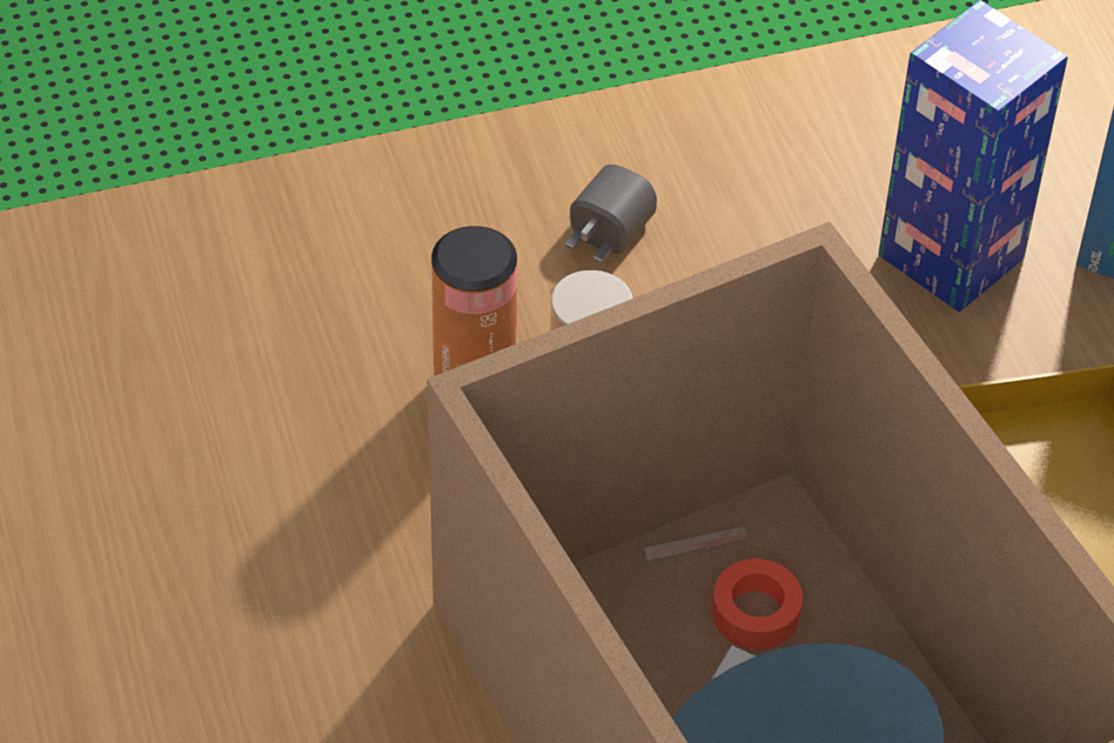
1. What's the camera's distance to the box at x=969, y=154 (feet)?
6.0
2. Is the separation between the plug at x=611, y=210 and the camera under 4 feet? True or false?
false
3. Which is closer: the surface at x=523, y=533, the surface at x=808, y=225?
surface at x=523, y=533
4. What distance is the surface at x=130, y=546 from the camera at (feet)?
5.9
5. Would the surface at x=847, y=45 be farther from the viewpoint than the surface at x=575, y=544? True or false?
true
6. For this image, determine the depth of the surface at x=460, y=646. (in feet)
5.7
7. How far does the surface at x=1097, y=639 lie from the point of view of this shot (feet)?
5.0
